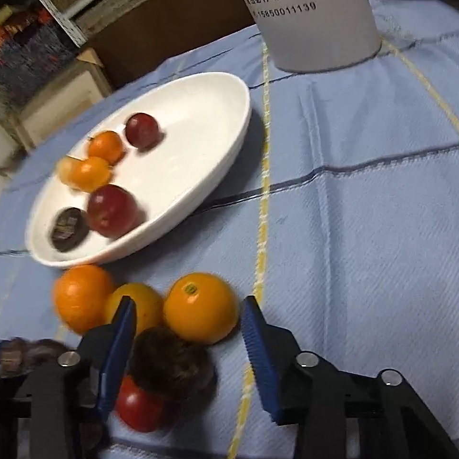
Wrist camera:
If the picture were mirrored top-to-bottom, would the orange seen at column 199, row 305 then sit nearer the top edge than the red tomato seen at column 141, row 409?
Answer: No
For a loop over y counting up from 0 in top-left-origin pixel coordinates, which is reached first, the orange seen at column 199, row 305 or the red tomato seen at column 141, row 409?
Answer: The orange
